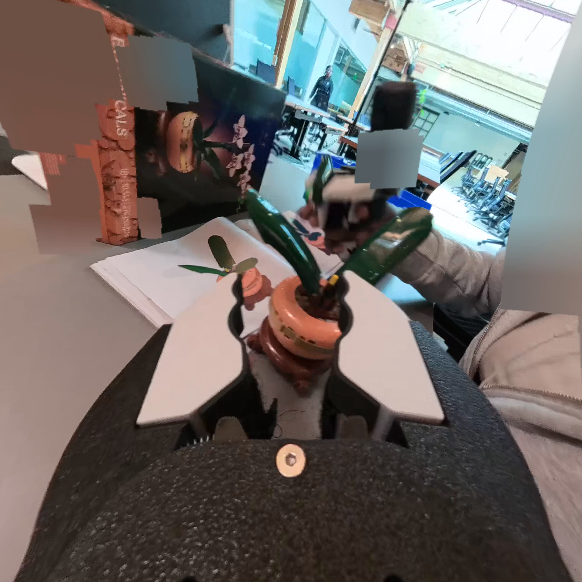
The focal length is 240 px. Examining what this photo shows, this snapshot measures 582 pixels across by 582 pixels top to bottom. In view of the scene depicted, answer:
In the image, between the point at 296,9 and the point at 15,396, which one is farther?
the point at 296,9

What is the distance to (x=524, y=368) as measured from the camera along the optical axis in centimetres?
21.5

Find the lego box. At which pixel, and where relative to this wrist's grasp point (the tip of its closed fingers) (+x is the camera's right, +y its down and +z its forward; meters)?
(195, 151), offset (-0.113, -0.156, 0.144)

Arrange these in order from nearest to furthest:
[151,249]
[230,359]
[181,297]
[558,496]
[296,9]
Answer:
[230,359], [558,496], [181,297], [151,249], [296,9]

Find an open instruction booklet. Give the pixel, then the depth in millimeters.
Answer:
(163, 283), 259 millimeters

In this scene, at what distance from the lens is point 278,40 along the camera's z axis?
372.1 centimetres

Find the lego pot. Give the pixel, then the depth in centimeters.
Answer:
(302, 324), 18.1 centimeters

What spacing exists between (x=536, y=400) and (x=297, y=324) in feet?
0.58

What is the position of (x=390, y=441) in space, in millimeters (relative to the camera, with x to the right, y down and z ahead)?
(26, 39, 64)

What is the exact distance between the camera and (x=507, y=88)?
455.8cm

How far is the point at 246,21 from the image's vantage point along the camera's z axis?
4079mm

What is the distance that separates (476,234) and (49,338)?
18.348 ft

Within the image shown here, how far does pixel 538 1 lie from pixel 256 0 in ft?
14.19

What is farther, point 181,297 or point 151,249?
point 151,249

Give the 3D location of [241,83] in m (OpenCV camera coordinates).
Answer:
(-0.059, -0.243, 0.287)

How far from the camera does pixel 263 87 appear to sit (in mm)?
317

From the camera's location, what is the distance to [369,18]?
4962 millimetres

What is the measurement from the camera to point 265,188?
0.59 metres

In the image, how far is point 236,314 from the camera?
9.8 centimetres
